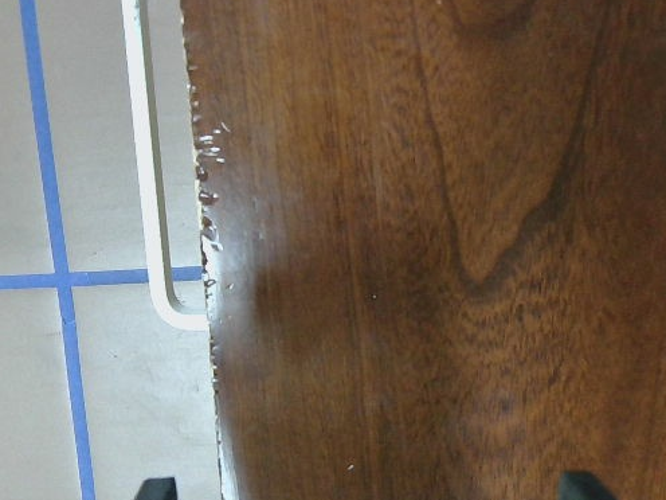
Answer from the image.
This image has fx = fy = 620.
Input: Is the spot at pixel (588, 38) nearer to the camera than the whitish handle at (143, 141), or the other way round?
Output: It looks like the spot at pixel (588, 38) is nearer.
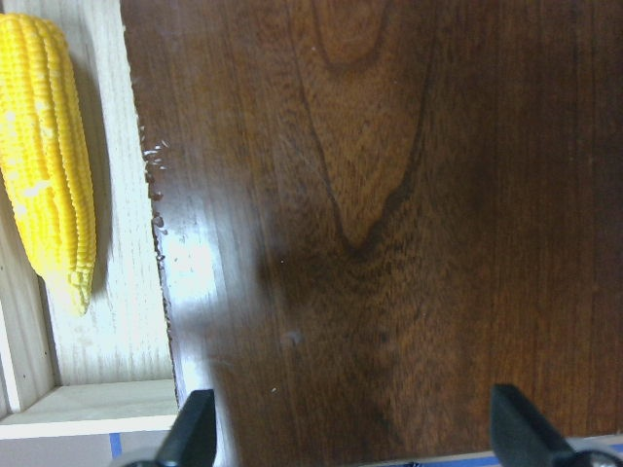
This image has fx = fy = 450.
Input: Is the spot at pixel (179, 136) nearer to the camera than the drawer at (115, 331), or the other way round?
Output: It looks like the spot at pixel (179, 136) is nearer.
